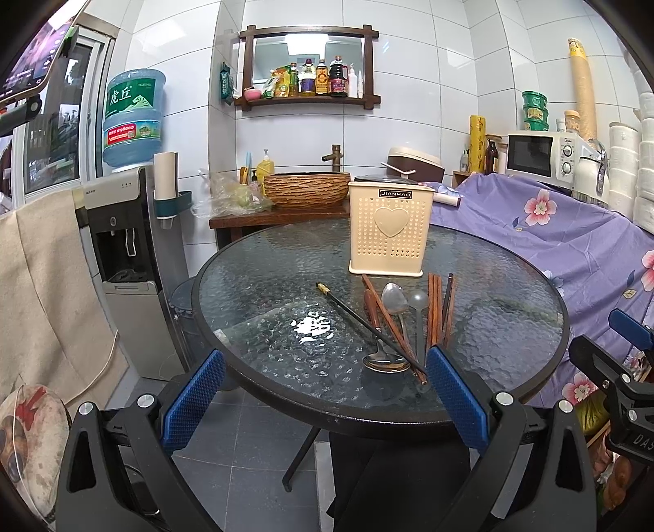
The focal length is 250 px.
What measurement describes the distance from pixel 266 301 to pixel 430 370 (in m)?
0.296

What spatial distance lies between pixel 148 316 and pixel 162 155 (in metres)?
0.608

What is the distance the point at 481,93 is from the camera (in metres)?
1.053

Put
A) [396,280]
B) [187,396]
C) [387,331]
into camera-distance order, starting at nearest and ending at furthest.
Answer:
[187,396], [387,331], [396,280]

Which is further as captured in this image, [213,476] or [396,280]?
[213,476]

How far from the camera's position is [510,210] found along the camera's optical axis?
838 millimetres

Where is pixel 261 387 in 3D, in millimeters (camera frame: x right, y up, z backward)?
(-62, -106, -215)

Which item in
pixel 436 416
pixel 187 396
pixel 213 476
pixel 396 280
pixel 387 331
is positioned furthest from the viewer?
pixel 213 476

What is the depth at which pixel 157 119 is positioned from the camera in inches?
26.12

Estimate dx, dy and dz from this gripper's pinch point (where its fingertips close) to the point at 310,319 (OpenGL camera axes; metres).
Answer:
(-0.021, -0.023, -0.193)

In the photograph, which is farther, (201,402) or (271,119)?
(271,119)

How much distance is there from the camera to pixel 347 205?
1.060 meters

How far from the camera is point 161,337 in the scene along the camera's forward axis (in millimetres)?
848

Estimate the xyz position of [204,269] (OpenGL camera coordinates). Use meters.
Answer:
(-0.247, 0.013, -0.469)

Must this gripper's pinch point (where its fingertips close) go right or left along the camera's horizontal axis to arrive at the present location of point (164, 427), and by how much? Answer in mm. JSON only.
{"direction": "left", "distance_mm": 50}

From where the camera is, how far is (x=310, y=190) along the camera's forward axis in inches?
36.63

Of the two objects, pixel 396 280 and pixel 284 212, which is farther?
pixel 284 212

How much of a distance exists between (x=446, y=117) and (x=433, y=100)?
0.139 metres

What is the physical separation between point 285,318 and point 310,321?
0.033m

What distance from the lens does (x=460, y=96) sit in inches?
43.84

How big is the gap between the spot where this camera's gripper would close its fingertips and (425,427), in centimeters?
13.2

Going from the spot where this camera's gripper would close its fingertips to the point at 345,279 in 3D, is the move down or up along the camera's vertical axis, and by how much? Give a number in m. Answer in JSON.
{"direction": "up", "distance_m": 0.028}

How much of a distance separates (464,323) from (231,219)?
87.9 cm

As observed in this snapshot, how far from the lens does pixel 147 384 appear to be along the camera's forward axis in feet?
2.996

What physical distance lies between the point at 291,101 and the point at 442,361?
1378 millimetres

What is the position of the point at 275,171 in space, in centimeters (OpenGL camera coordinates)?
(-28.0, 56.9, -127.4)

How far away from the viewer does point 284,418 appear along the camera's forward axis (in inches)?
34.58
